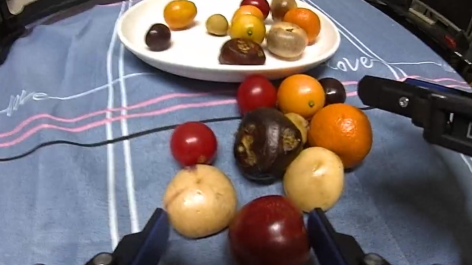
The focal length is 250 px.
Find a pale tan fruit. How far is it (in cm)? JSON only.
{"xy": [200, 201], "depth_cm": 11.6}
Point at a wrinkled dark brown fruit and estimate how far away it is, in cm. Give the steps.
Position in the image: (267, 144)
Edges: (243, 175), (285, 114)
Size in the image = sqrt((285 - 243)^2 + (175 - 114)^2) = 74 px
Real size: about 4.3 cm
Distance = focal length * real size / size in the image = 250 * 4.3 / 74 = 14.5 cm
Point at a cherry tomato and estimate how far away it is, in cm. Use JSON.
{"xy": [194, 143], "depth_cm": 14.3}
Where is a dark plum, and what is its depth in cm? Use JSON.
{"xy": [333, 91], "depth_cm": 19.0}
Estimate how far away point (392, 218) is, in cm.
13.8
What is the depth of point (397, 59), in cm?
27.0
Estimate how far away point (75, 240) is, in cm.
11.7
